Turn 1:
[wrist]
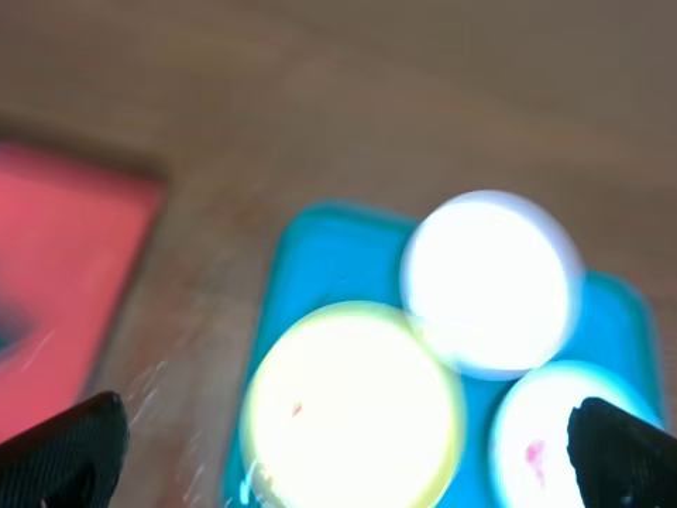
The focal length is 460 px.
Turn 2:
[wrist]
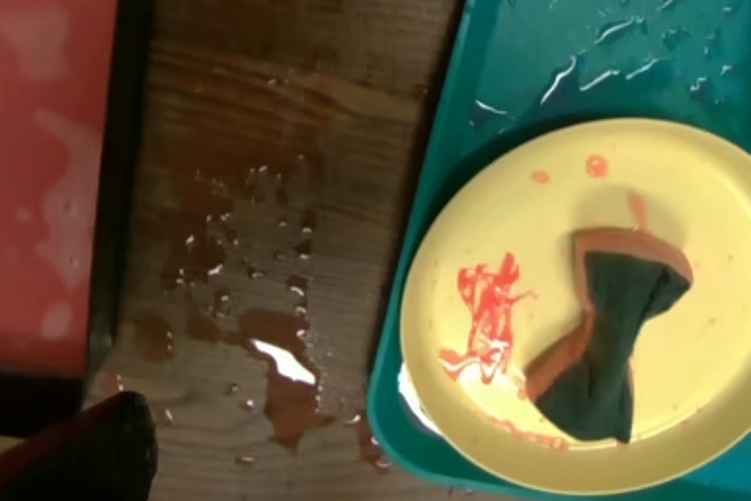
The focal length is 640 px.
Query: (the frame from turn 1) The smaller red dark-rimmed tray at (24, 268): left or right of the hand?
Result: Pretty sure it's left.
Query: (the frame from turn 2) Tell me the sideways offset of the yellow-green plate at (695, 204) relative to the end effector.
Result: Just about 105 mm right.
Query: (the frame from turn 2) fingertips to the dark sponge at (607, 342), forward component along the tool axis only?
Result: 148 mm more.
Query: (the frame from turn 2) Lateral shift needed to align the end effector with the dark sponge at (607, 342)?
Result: Should be 63 mm right.
